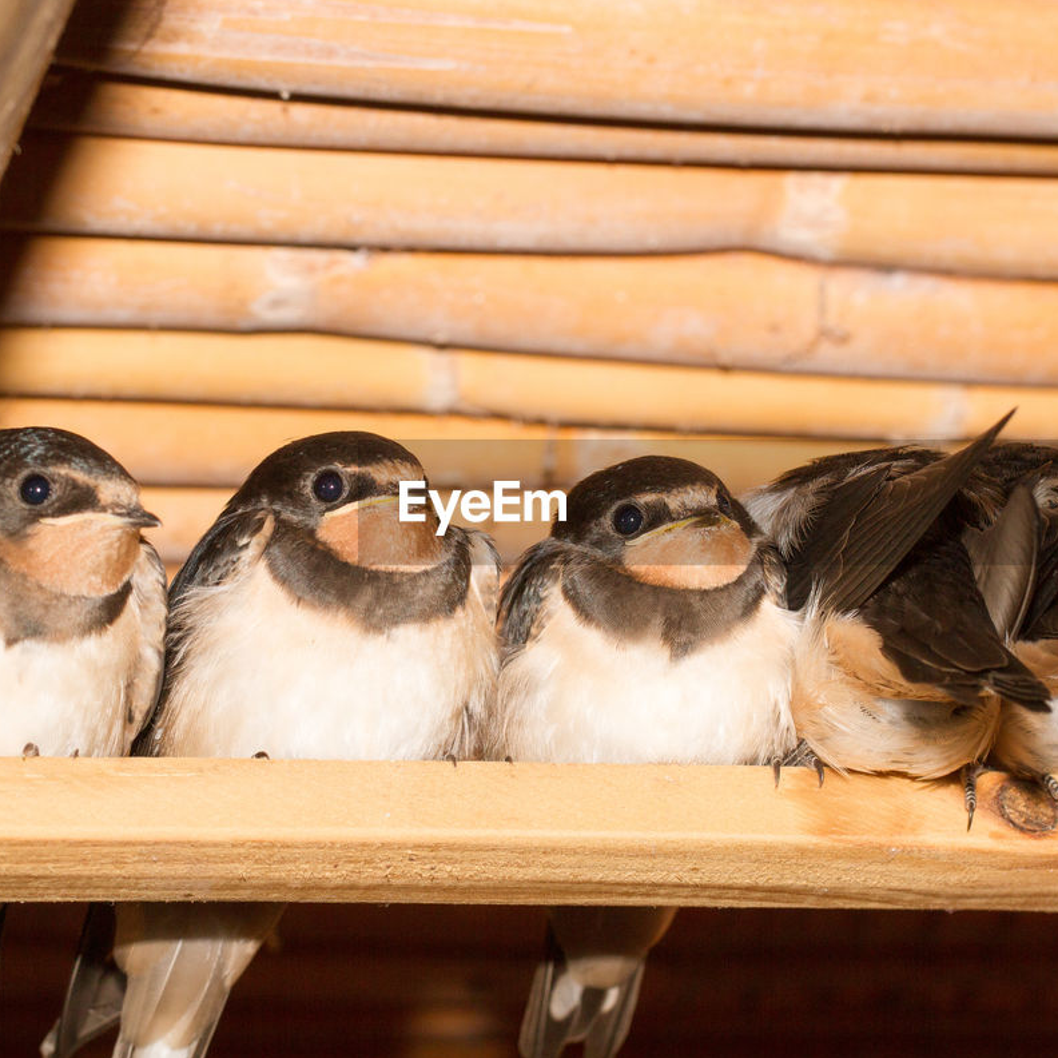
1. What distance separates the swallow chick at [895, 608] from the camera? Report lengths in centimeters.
About 40.4 cm
